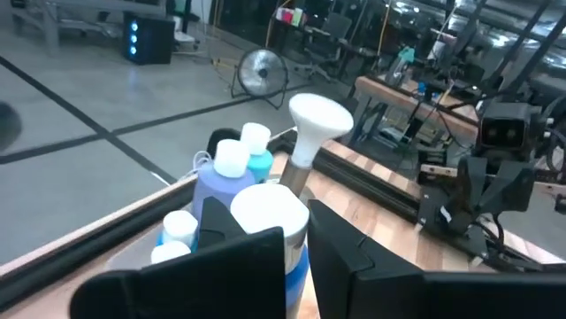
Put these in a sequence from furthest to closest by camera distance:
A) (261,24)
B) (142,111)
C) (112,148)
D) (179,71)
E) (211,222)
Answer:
(261,24), (179,71), (142,111), (112,148), (211,222)

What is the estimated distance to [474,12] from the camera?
3152 mm

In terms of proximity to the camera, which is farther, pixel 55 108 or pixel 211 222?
pixel 55 108

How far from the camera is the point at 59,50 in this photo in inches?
107.76

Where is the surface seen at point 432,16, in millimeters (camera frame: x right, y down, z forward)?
(1700, -1681, 3279)

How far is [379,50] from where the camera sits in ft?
11.608

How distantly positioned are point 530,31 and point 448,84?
2.474 meters

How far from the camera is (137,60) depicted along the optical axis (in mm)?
3026

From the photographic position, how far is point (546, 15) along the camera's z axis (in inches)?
114.54

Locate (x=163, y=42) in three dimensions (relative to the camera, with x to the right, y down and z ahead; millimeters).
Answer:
(-1347, -1324, 3146)

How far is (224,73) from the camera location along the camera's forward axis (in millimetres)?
3600

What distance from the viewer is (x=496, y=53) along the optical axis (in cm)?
310.4

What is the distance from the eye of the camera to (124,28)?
2.925 metres

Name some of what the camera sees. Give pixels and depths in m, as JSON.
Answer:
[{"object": "white cap", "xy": [270, 209], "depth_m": 0.092}]

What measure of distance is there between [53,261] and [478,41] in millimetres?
4037

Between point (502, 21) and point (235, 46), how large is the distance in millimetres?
3473

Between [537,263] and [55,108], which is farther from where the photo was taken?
[55,108]

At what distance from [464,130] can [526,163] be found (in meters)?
1.354
